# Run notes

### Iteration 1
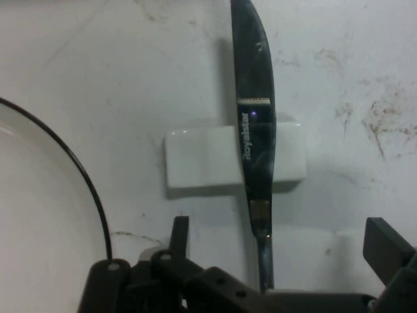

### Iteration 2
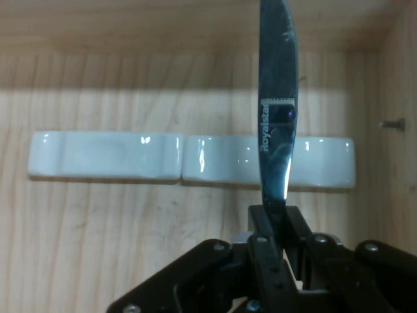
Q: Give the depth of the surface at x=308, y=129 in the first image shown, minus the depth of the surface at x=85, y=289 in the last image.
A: -63 mm
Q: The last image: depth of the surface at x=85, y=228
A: 279 mm
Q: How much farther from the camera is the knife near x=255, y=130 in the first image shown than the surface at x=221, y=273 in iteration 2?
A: 59 mm
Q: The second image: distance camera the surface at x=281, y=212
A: 177 mm
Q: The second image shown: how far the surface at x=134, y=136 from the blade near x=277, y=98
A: 134 mm
